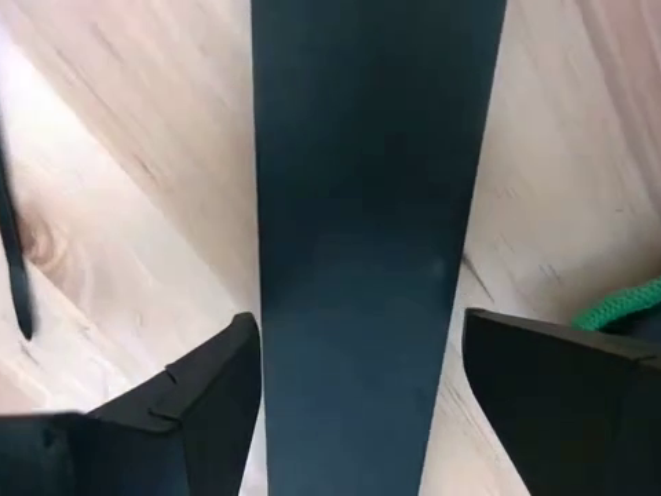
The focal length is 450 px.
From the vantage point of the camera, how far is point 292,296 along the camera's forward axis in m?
0.110

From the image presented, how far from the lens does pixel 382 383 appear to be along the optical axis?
0.398 ft

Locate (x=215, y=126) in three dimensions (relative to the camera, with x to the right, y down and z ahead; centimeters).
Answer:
(-2.7, -2.8, 10.3)

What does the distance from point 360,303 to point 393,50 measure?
5.8cm

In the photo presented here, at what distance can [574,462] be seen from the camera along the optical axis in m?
0.072

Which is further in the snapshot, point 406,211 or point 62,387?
point 62,387

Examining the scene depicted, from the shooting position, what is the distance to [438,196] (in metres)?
0.099

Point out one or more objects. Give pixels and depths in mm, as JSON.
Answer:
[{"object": "flat black strip", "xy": [375, 207], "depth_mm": 100}]

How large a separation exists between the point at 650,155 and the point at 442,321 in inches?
2.46

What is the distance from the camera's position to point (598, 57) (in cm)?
9.9

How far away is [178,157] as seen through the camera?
0.107 meters

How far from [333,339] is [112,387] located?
0.078 m

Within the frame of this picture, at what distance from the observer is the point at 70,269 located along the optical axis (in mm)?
122

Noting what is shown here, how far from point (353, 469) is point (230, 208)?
0.287ft

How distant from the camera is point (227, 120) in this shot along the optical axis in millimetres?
102

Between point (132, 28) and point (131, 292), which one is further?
point (131, 292)

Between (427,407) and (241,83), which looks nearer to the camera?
(241,83)

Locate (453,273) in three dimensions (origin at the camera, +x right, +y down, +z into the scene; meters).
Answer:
(0.030, 0.006, 0.108)
